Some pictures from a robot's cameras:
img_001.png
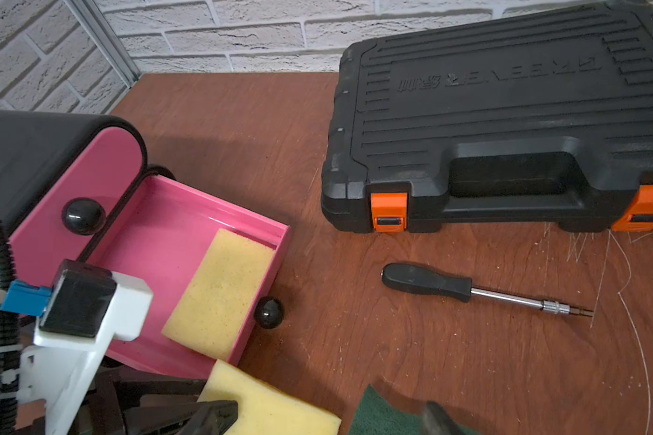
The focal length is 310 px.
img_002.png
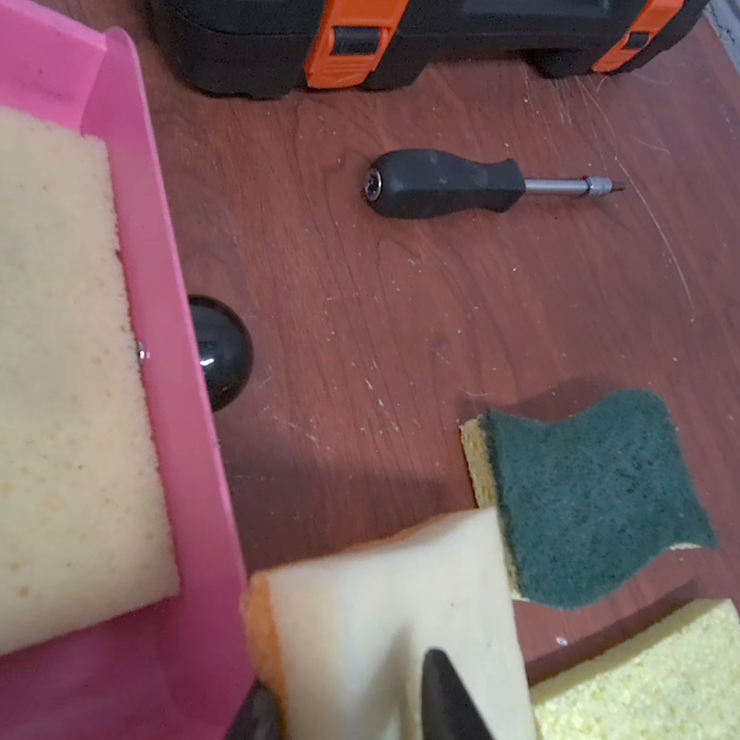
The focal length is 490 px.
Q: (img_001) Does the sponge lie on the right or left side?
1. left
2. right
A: 1. left
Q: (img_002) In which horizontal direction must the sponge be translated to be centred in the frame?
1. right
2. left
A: 2. left
